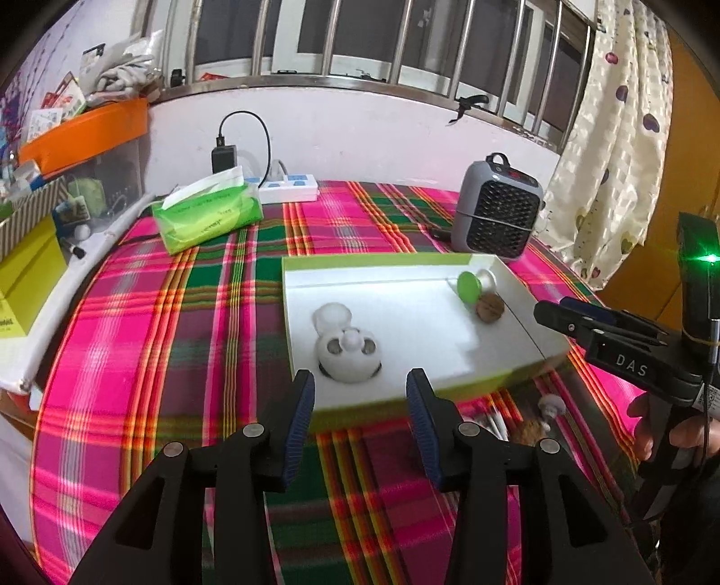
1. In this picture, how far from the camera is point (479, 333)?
0.247 meters
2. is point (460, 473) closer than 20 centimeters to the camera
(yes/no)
yes
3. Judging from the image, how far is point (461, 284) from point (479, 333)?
0.058 meters
